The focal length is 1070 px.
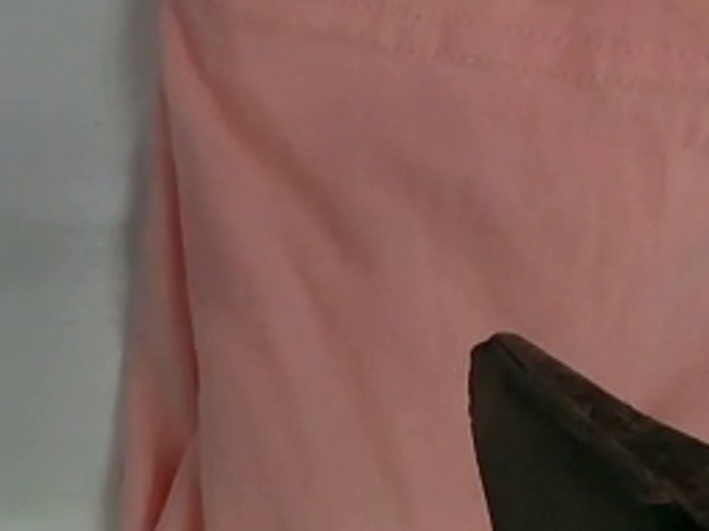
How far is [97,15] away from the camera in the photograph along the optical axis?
19.2 centimetres

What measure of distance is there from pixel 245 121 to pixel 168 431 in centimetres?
6.6

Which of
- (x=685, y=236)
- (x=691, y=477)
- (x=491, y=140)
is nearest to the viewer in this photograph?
(x=691, y=477)

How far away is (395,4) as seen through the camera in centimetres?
20.4

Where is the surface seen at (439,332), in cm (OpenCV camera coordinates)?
(1.7, 1.4, 22.9)

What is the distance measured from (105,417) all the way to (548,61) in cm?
11.5

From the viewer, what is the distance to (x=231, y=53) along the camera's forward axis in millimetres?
195

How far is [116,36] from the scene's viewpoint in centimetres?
19.5

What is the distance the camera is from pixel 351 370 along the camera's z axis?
0.226m

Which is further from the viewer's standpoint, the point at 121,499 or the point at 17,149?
the point at 121,499

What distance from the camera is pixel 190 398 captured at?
21.7cm

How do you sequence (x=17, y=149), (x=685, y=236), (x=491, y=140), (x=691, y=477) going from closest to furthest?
(x=691, y=477), (x=17, y=149), (x=491, y=140), (x=685, y=236)

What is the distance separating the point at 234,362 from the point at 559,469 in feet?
0.367

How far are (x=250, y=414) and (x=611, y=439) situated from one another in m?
0.124

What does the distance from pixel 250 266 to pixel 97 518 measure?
65mm

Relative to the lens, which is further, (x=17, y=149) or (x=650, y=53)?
(x=650, y=53)

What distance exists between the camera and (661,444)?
103 millimetres

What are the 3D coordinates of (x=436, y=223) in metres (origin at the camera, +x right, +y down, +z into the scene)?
(0.016, -0.009, 0.221)

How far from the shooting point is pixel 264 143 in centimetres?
20.3

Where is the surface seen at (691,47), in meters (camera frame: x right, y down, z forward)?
(0.069, -0.045, 0.227)

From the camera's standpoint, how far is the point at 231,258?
8.17 inches

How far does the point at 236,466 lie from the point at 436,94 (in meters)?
0.086
